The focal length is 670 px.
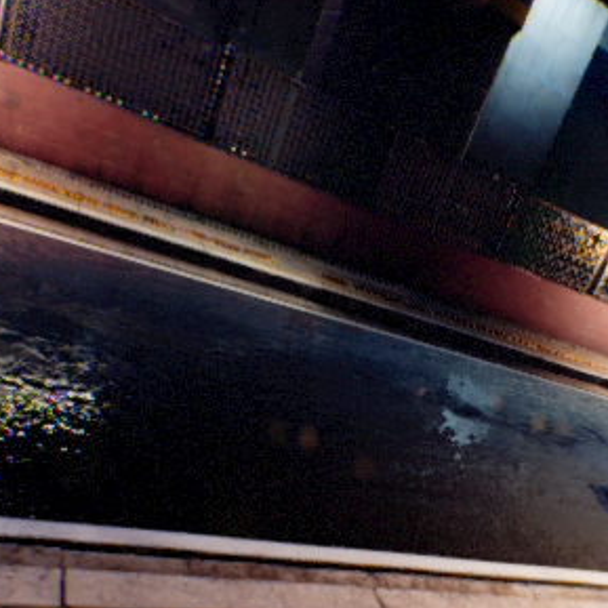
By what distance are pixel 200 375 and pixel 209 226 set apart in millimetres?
5190

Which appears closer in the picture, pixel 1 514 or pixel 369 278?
pixel 1 514

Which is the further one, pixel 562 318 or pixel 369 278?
pixel 562 318

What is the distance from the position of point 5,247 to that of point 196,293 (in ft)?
5.80

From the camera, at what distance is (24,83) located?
980 cm

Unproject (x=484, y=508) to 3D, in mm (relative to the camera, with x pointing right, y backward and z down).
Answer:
(1407, -4952, 1603)

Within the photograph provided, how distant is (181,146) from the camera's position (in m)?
10.4

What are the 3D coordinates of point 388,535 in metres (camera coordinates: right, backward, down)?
(0.53, -4.11, 1.49)

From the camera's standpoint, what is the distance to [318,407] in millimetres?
5836

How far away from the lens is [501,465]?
595cm

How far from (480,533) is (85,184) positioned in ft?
24.6

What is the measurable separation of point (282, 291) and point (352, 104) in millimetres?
4630

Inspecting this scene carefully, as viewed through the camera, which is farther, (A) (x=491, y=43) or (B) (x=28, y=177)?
(A) (x=491, y=43)

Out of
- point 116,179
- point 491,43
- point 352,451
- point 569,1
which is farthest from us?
point 569,1

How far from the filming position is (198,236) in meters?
9.54

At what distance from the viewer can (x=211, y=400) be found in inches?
206

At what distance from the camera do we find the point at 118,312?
641 centimetres

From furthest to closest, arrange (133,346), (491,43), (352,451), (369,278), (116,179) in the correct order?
(491,43)
(369,278)
(116,179)
(133,346)
(352,451)

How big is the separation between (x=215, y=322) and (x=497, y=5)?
8614mm

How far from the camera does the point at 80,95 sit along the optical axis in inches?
393

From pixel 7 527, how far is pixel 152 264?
530 cm

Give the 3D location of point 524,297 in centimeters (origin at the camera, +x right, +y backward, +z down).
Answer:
(421, -1250, -10)

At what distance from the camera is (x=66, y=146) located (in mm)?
10099
